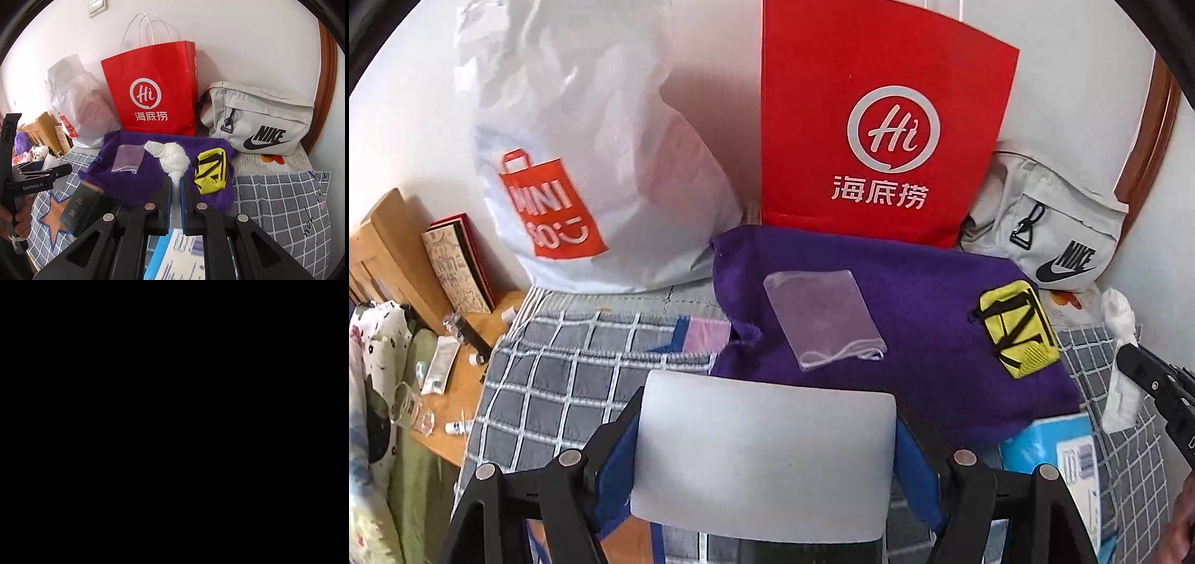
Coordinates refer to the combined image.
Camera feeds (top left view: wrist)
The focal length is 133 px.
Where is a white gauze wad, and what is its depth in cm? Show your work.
Pixel: (175, 160)
Opposite edges: (160, 165), (182, 147)
Span in pixels = √((182 − 160)² + (165 − 147)²) = 28 px
Physical span ≈ 2.8 cm
Depth = focal length × physical span / span in pixels = 133 × 2.8 / 28 = 13.3 cm
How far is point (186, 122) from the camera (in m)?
0.338
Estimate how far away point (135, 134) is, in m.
0.390
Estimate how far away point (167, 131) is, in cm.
36.6
